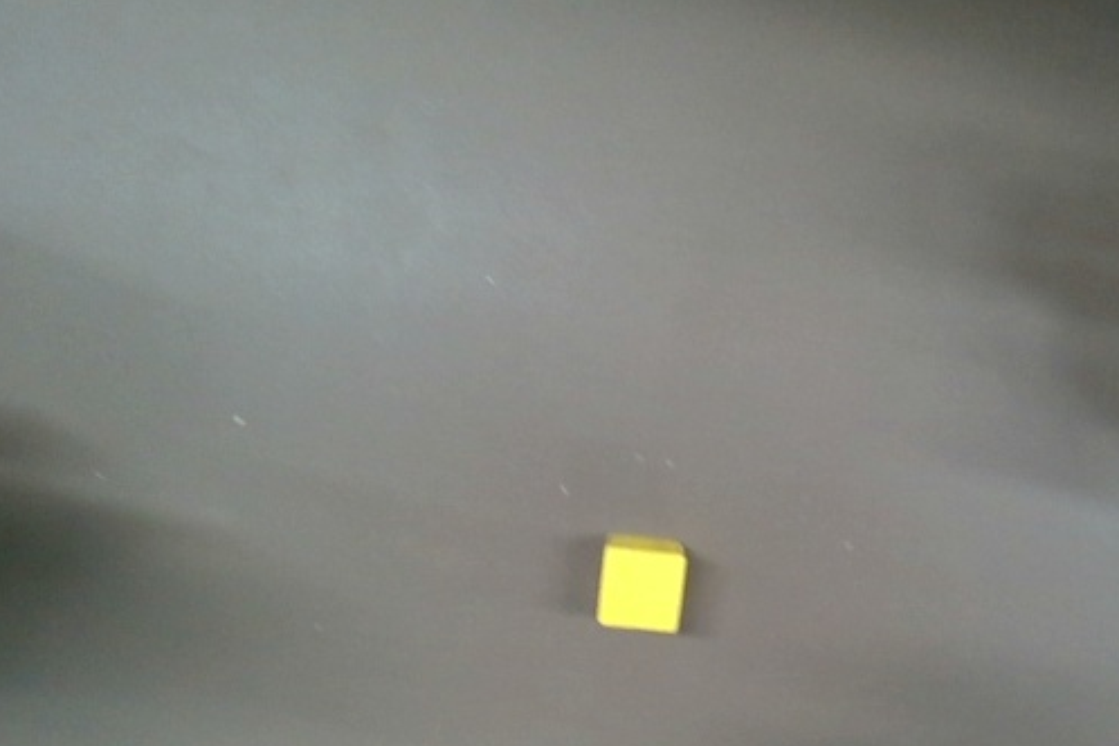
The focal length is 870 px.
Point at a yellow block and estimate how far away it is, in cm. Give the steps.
Position in the image: (641, 578)
Edges: (637, 628), (647, 539)
Size in pixels = sqrt((647 - 637)^2 + (628 - 539)^2) = 90 px
Real size: about 5.6 cm
Depth = focal length * real size / size in pixels = 870 * 5.6 / 90 = 54.1 cm
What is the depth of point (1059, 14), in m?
0.544
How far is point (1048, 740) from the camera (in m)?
0.600
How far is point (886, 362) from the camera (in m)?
0.570
